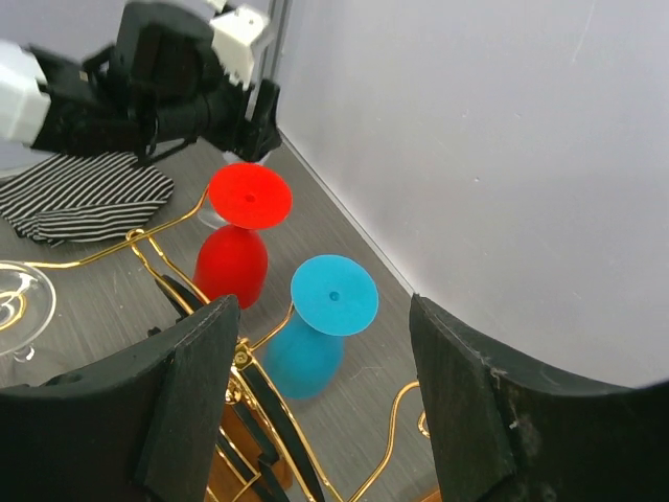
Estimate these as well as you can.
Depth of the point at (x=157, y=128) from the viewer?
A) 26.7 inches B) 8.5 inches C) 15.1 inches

C)

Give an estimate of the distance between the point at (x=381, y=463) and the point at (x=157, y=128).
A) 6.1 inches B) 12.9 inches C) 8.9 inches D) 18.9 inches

D)

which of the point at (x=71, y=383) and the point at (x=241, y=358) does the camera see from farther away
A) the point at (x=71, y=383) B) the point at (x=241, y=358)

B)

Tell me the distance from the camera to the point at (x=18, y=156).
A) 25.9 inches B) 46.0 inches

A)

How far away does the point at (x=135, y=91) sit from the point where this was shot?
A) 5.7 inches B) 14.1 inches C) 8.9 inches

B)

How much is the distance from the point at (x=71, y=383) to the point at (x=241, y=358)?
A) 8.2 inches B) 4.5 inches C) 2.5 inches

A)

